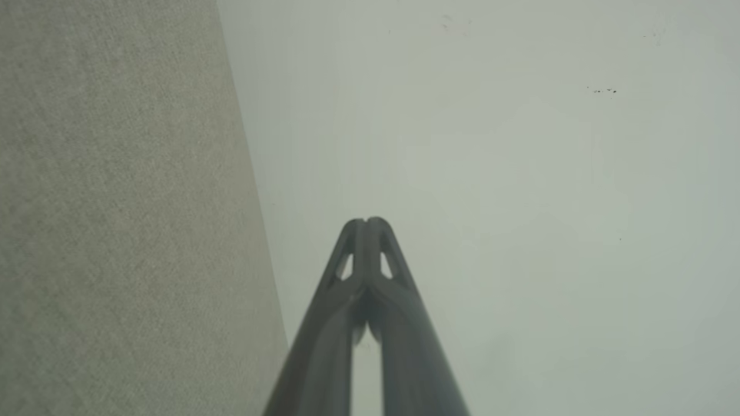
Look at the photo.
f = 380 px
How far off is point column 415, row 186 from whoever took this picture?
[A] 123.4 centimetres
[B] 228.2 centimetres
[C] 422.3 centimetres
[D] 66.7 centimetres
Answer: [D] 66.7 centimetres
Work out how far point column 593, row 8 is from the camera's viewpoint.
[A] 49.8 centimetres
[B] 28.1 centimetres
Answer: [A] 49.8 centimetres
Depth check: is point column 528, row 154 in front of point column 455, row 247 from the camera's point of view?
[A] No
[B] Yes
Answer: [B] Yes
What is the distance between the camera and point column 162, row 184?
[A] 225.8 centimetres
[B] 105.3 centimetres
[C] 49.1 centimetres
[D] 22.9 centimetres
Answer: [D] 22.9 centimetres
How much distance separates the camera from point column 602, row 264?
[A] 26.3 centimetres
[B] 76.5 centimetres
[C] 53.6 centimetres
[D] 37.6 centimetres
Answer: [B] 76.5 centimetres
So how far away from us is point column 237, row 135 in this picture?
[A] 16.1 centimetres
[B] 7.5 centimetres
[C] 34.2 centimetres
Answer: [C] 34.2 centimetres
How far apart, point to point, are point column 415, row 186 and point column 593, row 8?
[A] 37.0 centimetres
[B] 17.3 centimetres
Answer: [A] 37.0 centimetres
